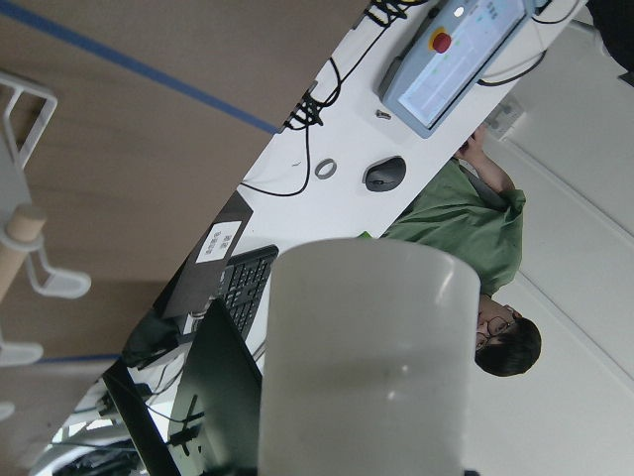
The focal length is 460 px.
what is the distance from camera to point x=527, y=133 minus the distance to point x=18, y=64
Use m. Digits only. 1.9
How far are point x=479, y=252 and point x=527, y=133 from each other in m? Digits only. 1.1
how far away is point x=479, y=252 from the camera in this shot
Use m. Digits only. 1.4
